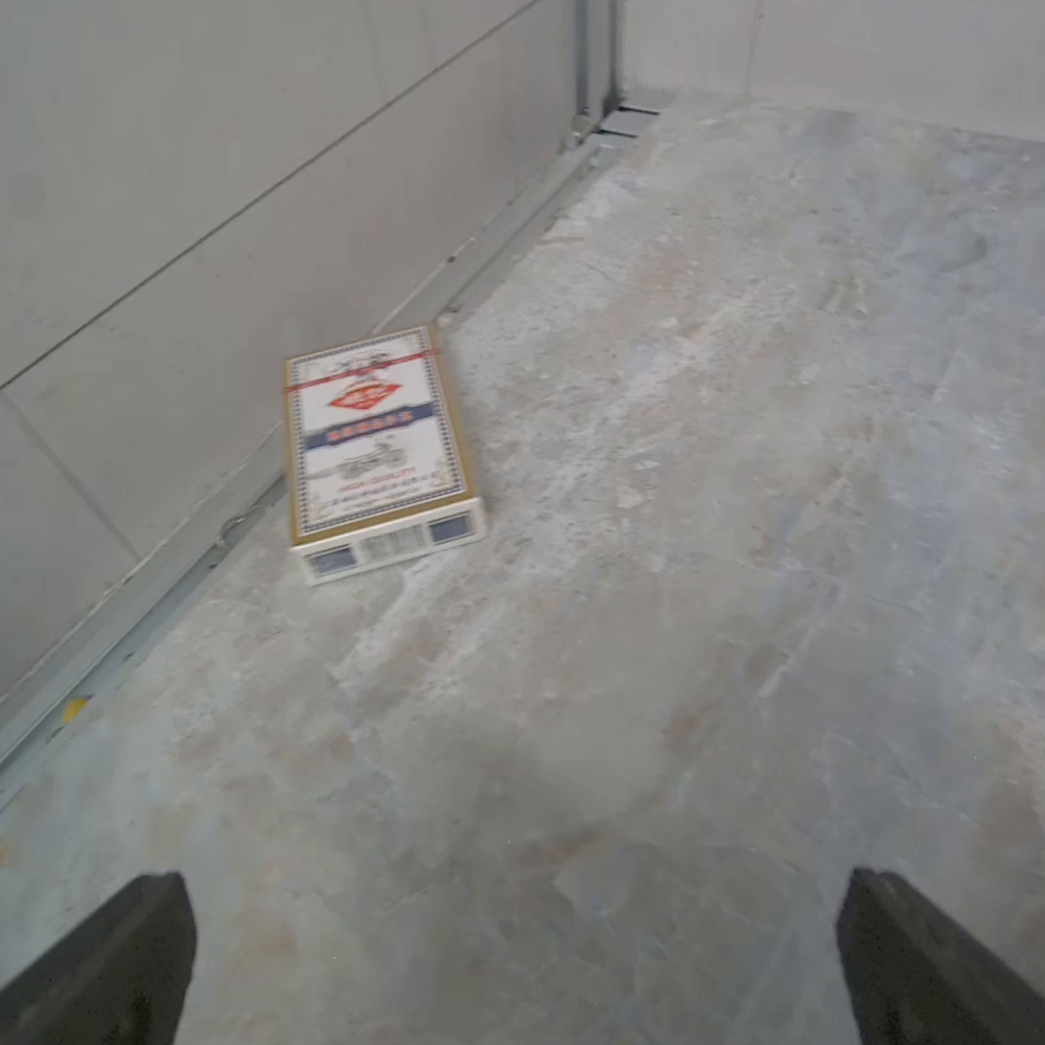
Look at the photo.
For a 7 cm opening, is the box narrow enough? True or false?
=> True.
